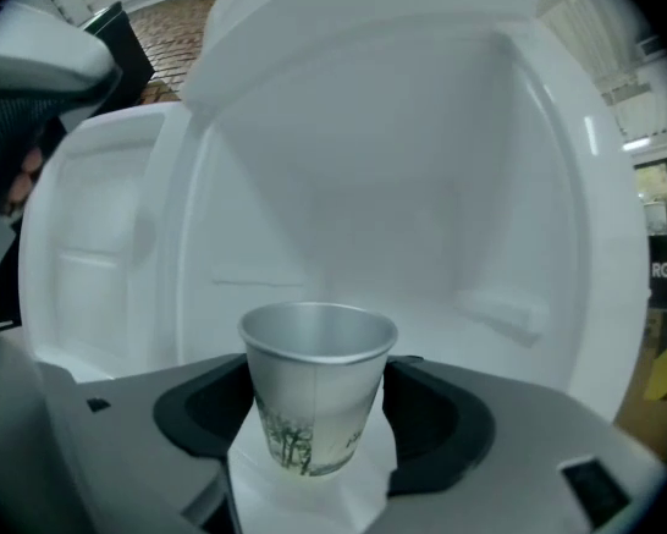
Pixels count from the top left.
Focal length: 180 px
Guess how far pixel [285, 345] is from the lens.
Looks like 3.7 in.
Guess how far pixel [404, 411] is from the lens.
Looks like 2.5 in.
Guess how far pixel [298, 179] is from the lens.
Looks like 12.5 in.
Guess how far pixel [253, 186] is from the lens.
Looks like 9.3 in.
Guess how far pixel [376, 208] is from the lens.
Looks like 12.6 in.
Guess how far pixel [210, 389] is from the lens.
Looks like 1.9 in.
